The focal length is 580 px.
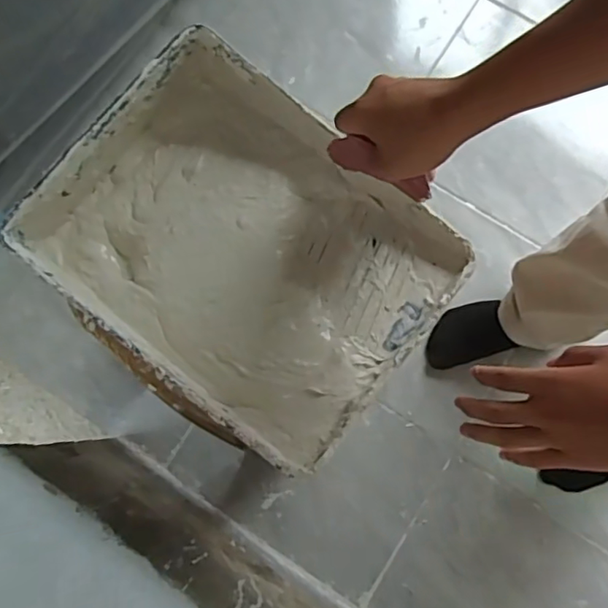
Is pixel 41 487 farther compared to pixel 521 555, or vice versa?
pixel 521 555

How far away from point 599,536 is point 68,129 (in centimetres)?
112.3

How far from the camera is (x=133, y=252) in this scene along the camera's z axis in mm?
570

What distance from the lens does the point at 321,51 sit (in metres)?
1.11

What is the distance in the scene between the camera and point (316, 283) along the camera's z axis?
560 millimetres

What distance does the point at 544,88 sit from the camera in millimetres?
371

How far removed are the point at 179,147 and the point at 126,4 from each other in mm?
509

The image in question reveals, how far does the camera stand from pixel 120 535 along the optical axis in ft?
1.90

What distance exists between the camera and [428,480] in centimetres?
96.0

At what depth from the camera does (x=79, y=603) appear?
0.41 meters

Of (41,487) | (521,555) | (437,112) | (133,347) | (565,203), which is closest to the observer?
(437,112)

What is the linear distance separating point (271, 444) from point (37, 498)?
0.22 m

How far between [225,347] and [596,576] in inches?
30.37

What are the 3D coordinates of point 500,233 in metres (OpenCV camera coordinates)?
(0.350, -0.126, 1.041)

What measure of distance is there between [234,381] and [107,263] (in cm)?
17.8

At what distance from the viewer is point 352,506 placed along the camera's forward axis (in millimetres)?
957

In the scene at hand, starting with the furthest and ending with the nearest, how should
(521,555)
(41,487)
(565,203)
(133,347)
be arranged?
(565,203) → (521,555) → (41,487) → (133,347)

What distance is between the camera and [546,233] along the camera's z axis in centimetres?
105.8

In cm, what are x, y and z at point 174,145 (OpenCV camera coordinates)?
(-13.2, -16.2, 59.5)

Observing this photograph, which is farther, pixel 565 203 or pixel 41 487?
pixel 565 203

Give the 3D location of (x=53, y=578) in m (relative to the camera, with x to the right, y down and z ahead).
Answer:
(-0.182, 0.200, 0.418)

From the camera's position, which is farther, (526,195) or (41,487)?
(526,195)

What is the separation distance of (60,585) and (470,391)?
735 millimetres
